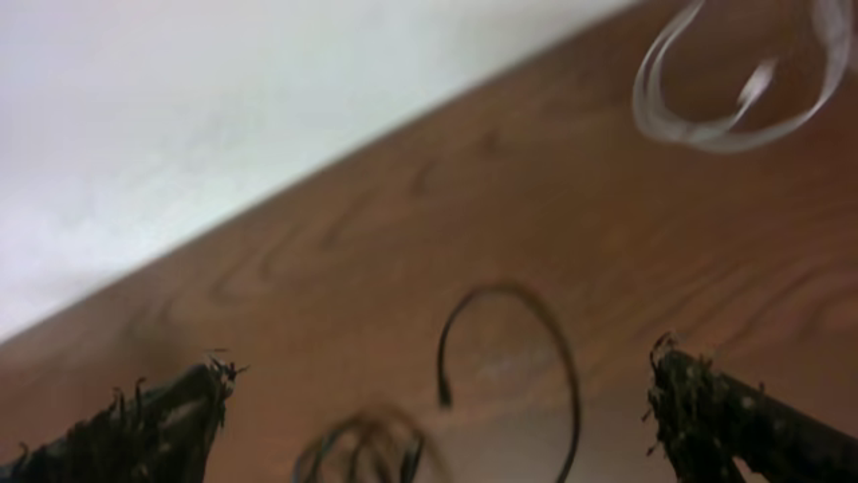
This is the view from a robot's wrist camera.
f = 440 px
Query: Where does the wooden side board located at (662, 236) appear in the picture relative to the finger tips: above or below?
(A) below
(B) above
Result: B
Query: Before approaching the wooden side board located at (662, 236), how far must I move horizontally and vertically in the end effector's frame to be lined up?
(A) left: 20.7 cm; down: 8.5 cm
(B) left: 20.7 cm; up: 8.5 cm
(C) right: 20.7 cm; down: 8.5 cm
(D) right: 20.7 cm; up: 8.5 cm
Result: C
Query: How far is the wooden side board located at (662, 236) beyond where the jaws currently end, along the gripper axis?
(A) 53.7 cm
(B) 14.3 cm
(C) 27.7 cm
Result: C
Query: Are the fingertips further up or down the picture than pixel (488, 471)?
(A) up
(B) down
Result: A
